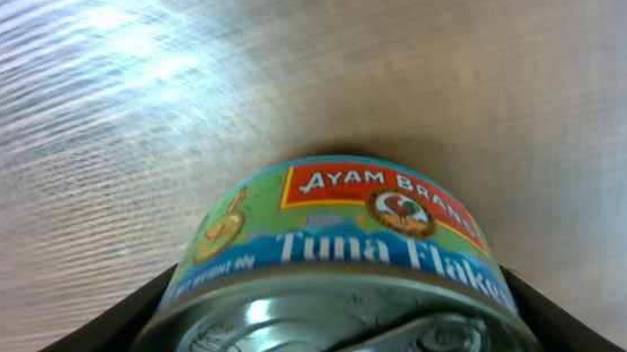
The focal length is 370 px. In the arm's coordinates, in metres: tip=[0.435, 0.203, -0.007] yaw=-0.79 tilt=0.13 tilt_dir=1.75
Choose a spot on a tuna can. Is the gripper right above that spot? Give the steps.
Tuna can: at (339, 261)
Spot straight below the gripper: (341, 266)
Error right in the picture ≈ 0.003 m
Error up in the picture ≈ 0.028 m
Picture right, in the arm's axes = (cos(yaw), sin(yaw)) = (cos(-0.79), sin(-0.79)) = (0.704, -0.710)
Picture up, in the arm's axes = (-sin(yaw), cos(yaw)) = (0.710, 0.704)
Move = error right * picture right + error up * picture up = 0.003 * (0.704, -0.710) + 0.028 * (0.710, 0.704) = (0.022, 0.018) m
Goal = tip + move = (0.435, 0.203) + (0.022, 0.018) = (0.457, 0.221) m
Distance to move = sqrt(0.022^2 + 0.018^2) = 0.028 m
Lined up (within 0.02 m)? 0.028 >= 0.02, so no
